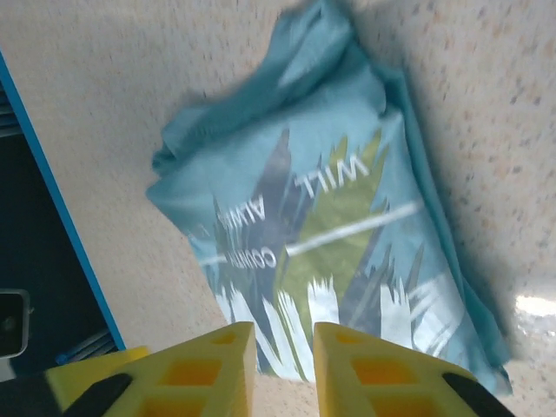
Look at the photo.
I want to know how far pixel (124, 205) is from pixel (228, 201).
A) 10.3 inches
B) 22.2 inches
A
Which one is more distant from the lens: pixel (382, 243) or pixel (16, 122)?
A) pixel (16, 122)
B) pixel (382, 243)
A
How far does the camera sit from pixel (115, 291)?
A) 37.8 inches
B) 22.8 inches
B
